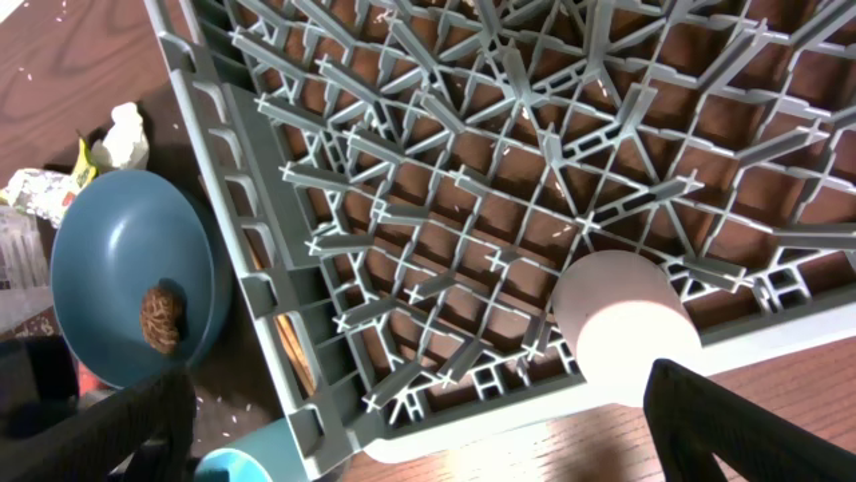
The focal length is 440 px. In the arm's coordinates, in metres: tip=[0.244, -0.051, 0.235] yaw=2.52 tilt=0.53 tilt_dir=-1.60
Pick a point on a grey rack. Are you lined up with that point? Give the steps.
Grey rack: pixel (442, 201)
Where the gripper would land: (526, 289)
Gap right in the picture ≈ -0.065 m
Gap up in the picture ≈ 0.067 m
Picture right, in the arm's axes = (cos(yaw), sin(yaw)) = (cos(2.52), sin(2.52)) = (-0.813, 0.582)
Picture up, in the arm's axes = (-sin(yaw), cos(yaw)) = (-0.582, -0.813)
Move = gap right × picture right + gap up × picture up = -0.065 × (-0.813, 0.582) + 0.067 × (-0.582, -0.813) = (0.014, -0.092) m
Goal = tip + move = (0.244, -0.051) + (0.014, -0.092) = (0.258, -0.143) m
Length of the move = √(0.014² + (-0.092)²) = 0.093 m
Lined up (within 0.02 m)? 0.093 ≥ 0.02, so no
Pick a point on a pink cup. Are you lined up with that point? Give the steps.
Pink cup: pixel (622, 322)
Where the gripper would land: (526, 289)
Gap right in the picture ≈ 0.055 m
Gap up in the picture ≈ -0.003 m
Picture right, in the arm's axes = (cos(yaw), sin(yaw)) = (cos(2.52), sin(2.52)) = (-0.813, 0.582)
Picture up, in the arm's axes = (-sin(yaw), cos(yaw)) = (-0.582, -0.813)
Move = gap right × picture right + gap up × picture up = 0.055 × (-0.813, 0.582) + (-0.003) × (-0.582, -0.813) = (-0.043, 0.034) m
Goal = tip + move = (0.244, -0.051) + (-0.043, 0.034) = (0.201, -0.017) m
Length of the move = √((-0.043)² + 0.034²) = 0.055 m
Lined up (within 0.02 m)? 0.055 ≥ 0.02, so no
